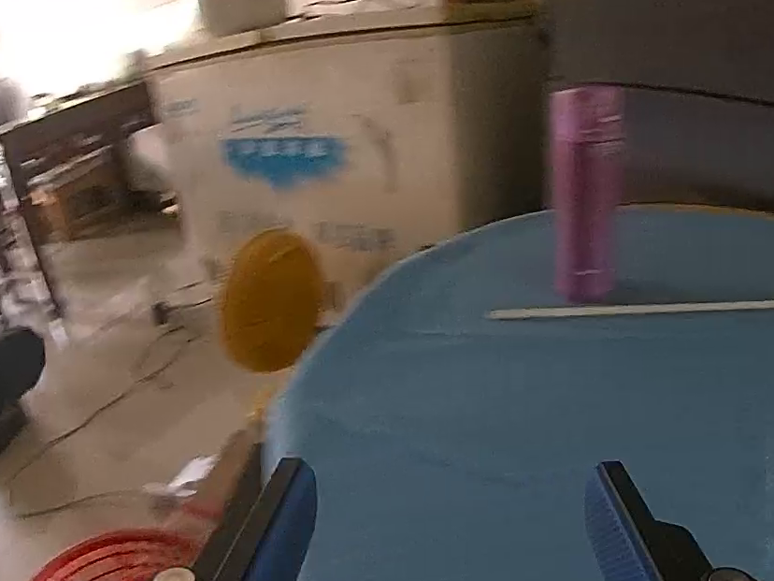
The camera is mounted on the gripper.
Seen from in front of a backlit sign showing this photo, does the purple bottle at pixel (x=588, y=192) appear to the left or right of the yellow fan?
right
With only the camera's flash lighting them and equally reflective surfaces, which should I tell someone will look brighter, the purple bottle at pixel (x=588, y=192) or the yellow fan?
the purple bottle
